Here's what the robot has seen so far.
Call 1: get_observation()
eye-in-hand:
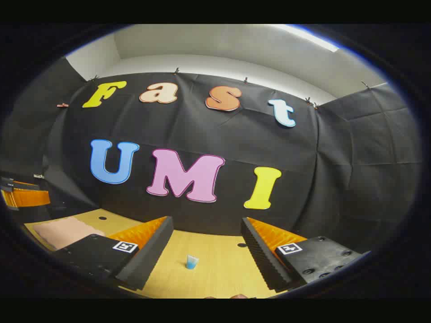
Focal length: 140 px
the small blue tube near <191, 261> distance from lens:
37.0 centimetres.
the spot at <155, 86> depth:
70.6 centimetres.
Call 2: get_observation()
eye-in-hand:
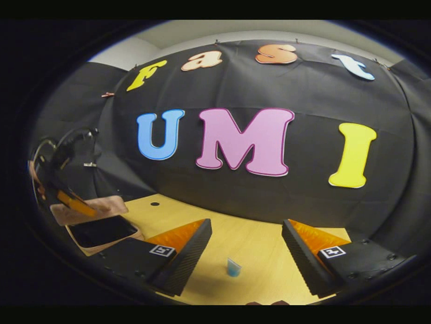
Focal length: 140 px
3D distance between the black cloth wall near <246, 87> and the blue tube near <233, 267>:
69.8 centimetres.
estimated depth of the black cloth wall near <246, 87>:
50.0 centimetres.
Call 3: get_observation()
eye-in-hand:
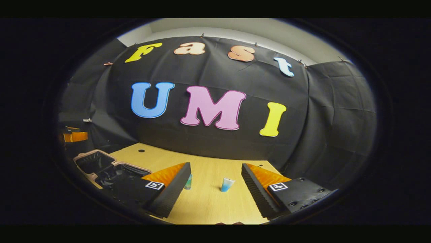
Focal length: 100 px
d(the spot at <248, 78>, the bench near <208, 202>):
83.8 centimetres.
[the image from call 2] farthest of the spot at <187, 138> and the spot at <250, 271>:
The spot at <187, 138>.
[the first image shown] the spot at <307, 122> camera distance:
77.8 centimetres.
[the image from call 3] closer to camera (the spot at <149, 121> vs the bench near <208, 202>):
The bench near <208, 202>.
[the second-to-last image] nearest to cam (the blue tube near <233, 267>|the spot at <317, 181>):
The blue tube near <233, 267>.
